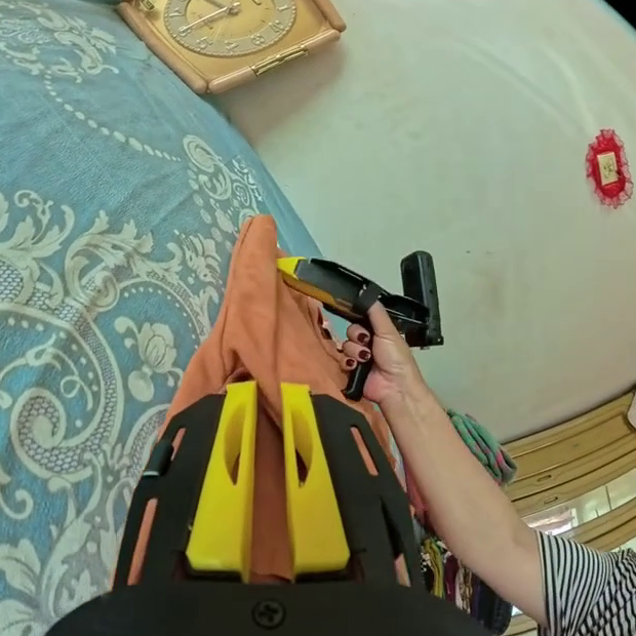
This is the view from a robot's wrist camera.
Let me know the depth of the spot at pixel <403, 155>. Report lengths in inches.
I'd say 31.1 in.
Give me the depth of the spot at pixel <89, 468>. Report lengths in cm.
10.2 cm.
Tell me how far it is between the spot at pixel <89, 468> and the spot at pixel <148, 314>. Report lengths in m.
0.123 m or so.
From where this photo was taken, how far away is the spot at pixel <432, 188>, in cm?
I'd estimate 84.6 cm.
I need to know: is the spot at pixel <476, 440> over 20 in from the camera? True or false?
True.
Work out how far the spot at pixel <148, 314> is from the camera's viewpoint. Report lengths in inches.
I'd say 7.7 in.
